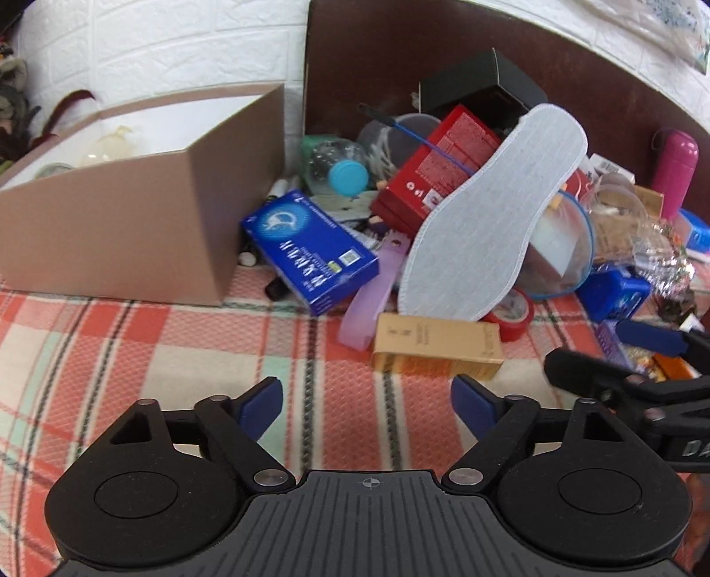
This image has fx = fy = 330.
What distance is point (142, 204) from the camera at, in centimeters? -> 16.1 cm
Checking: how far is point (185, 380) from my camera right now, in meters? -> 0.185 m
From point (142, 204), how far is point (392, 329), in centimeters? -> 17.6 cm
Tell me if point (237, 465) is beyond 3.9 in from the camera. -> no
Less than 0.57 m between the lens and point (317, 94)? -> yes
